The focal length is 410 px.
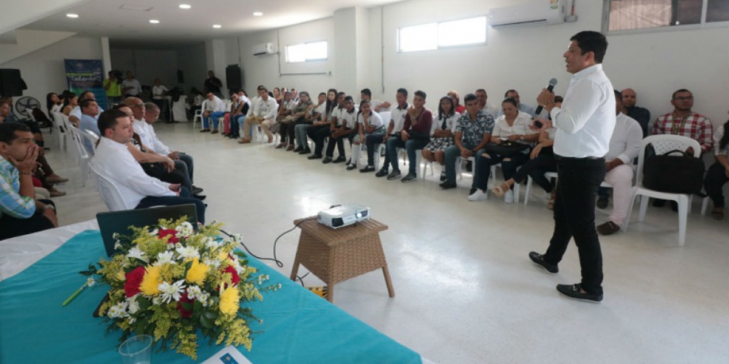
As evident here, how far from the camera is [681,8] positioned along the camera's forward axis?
433 centimetres

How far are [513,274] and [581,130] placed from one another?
1045 millimetres

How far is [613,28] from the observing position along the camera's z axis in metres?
4.84

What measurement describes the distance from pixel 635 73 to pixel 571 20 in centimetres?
102

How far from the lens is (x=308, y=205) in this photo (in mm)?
4320

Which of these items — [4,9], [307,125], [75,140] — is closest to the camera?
[4,9]

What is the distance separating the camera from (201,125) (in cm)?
1181

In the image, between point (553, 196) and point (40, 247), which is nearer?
point (40, 247)

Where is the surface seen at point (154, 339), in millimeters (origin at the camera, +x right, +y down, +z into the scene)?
(-521, 391, 1020)

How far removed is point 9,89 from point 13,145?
942 cm

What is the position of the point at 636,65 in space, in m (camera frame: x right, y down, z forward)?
(3.11, -1.34, 4.70)

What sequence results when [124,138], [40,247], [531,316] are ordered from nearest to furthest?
[40,247] < [531,316] < [124,138]

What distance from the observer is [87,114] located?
4.99 m

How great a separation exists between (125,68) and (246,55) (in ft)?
22.1

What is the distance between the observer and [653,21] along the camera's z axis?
4.54 meters

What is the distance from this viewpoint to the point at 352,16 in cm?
792

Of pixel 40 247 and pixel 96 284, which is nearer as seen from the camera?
pixel 96 284

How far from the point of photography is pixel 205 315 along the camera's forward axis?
102 cm

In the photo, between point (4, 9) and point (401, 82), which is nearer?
point (4, 9)

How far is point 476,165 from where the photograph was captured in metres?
4.61

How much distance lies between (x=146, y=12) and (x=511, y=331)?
29.4 feet

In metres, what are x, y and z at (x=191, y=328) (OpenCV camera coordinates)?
(-0.43, 0.37, 1.03)

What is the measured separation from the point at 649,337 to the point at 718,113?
3399 mm
